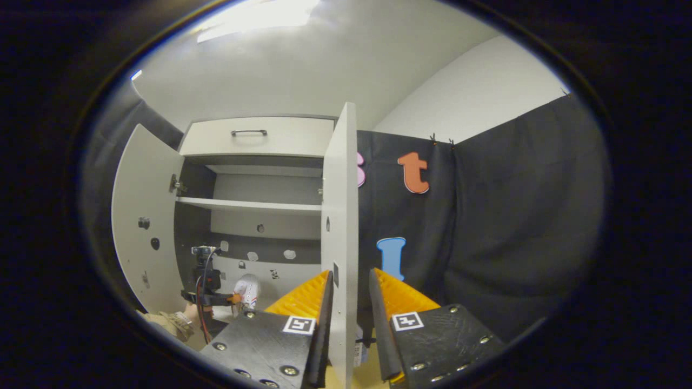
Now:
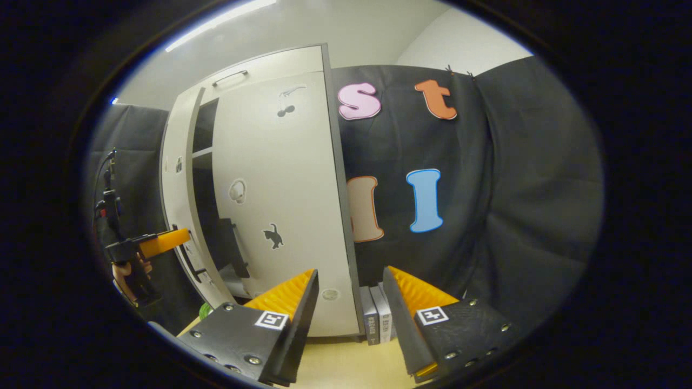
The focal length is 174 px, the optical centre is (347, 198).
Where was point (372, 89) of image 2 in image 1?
[360, 160]
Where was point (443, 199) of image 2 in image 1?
[406, 261]
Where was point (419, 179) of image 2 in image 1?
[387, 246]
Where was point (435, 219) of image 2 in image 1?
[398, 276]
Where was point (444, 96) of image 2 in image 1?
[421, 170]
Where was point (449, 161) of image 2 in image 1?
[415, 230]
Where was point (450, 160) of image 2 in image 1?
[416, 229]
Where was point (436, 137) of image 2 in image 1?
[406, 209]
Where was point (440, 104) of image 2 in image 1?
[416, 178]
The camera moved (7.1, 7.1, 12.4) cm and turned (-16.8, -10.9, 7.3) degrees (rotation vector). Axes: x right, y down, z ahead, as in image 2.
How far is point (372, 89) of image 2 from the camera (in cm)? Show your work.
In image 1: (360, 160)
Lens distortion: too large to triangulate
Estimated depth ≈ 66.5 cm
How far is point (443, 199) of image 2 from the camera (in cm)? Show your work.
In image 1: (406, 261)
Lens distortion: too large to triangulate
Estimated depth ≈ 65.4 cm
